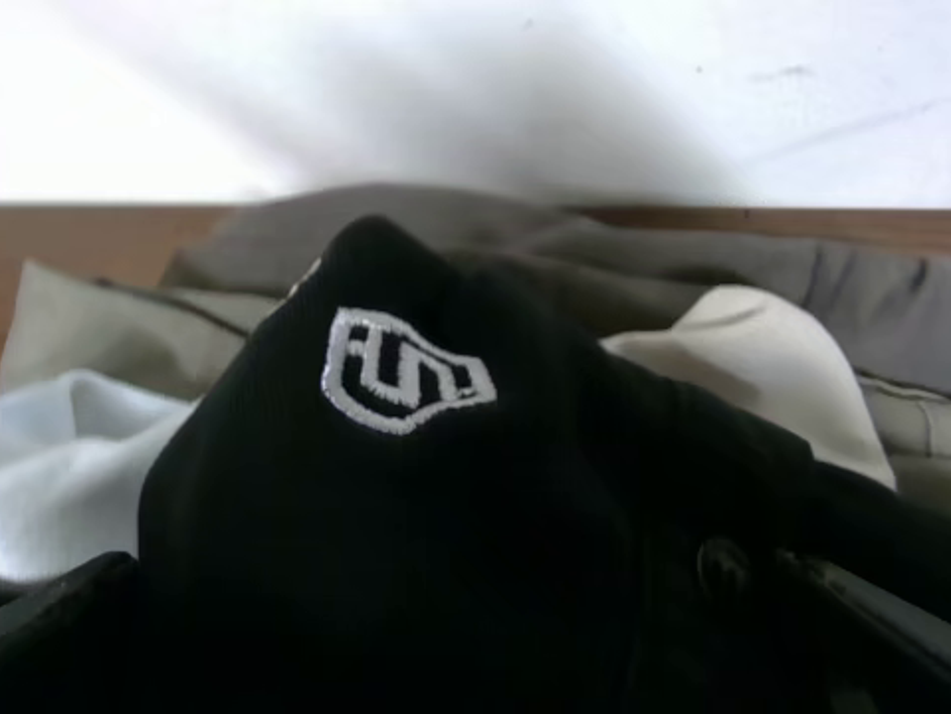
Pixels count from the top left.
required lateral move for the fabric at pixel x=928, y=318: right
the fabric at pixel x=928, y=318 z distance from camera: 0.147 metres
TCP vertical move in camera frame for the fabric at pixel x=928, y=318: up
